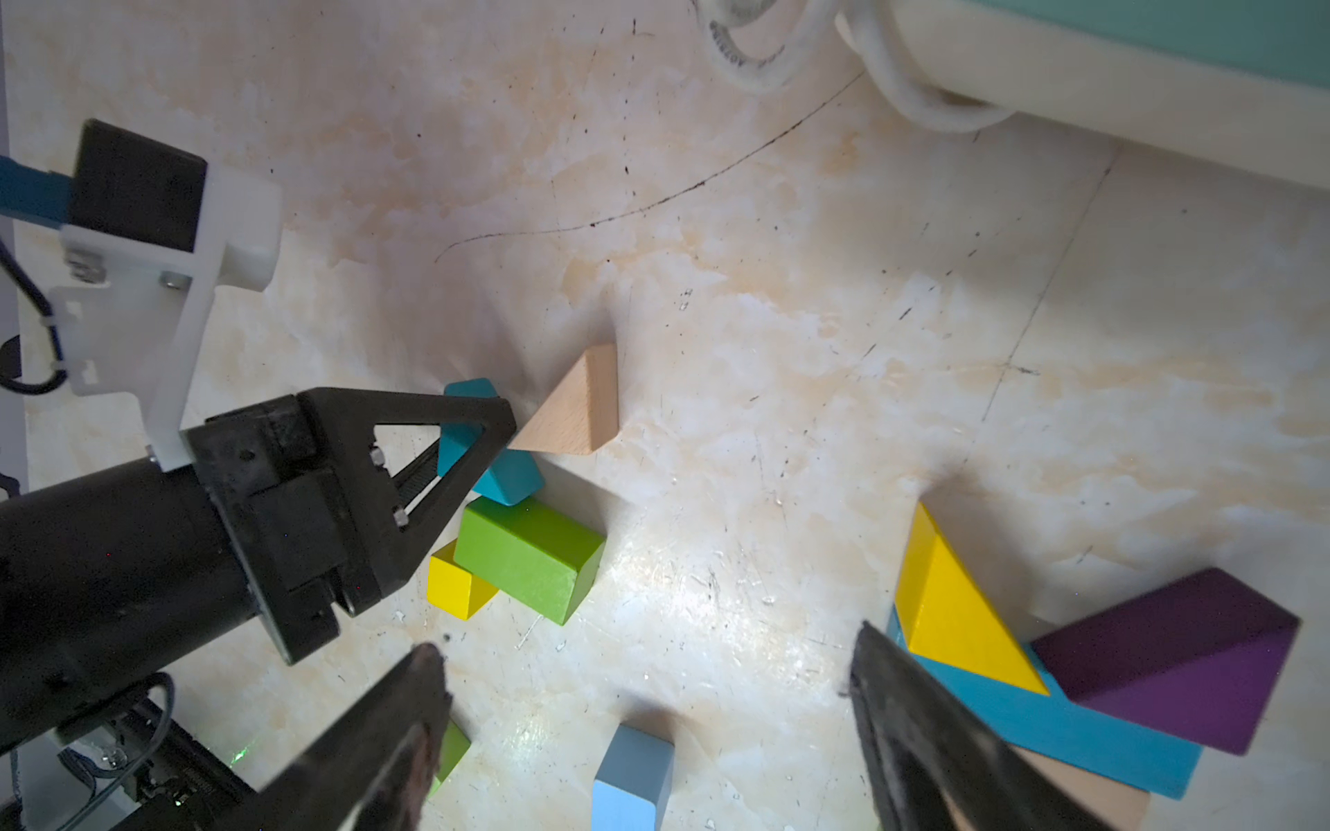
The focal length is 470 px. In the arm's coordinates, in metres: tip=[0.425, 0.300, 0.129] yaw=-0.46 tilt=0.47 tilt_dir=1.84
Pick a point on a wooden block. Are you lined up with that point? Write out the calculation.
Wooden block: at (575, 422)
Where the gripper would land: (738, 499)
Gap right in the image ≈ -0.061 m
Gap up in the image ≈ 0.031 m
Image right, in the arm's axes = (cos(yaw), sin(yaw)) = (cos(-0.46), sin(-0.46)) = (0.896, -0.444)
Image up, in the arm's axes = (-sin(yaw), cos(yaw)) = (0.444, 0.896)
Move = gap right × image right + gap up × image up = -0.061 × (0.896, -0.444) + 0.031 × (0.444, 0.896) = (-0.041, 0.055) m
Target = tip + move = (0.425, 0.300) + (-0.041, 0.055) = (0.384, 0.355) m
Distance to move = √((-0.041)² + 0.055²) = 0.069 m
Lined up (within 0.02 m)? 0.069 ≥ 0.02, so no
